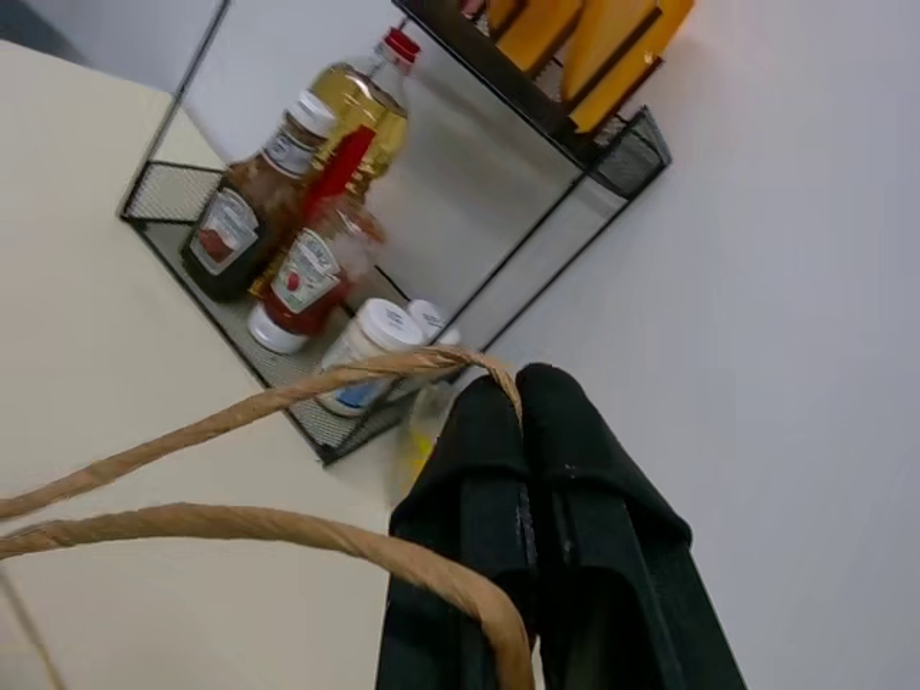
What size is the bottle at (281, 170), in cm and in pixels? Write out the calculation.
Real size: about 19.4 cm
Edge pixels: (196, 283), (328, 109)
Apparent size = sqrt((328 - 196)^2 + (283 - 109)^2) = 218 px
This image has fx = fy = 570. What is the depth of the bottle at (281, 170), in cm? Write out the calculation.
Distance = focal length * real size / apparent size = 570 * 19.4 / 218 = 50.7 cm
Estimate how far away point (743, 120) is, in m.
0.506
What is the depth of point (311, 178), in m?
0.494
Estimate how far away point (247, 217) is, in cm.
48.3
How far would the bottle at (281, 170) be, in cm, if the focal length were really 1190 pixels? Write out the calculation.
Distance = focal length * real size / apparent size = 1190 * 19.4 / 218 = 105.9 cm
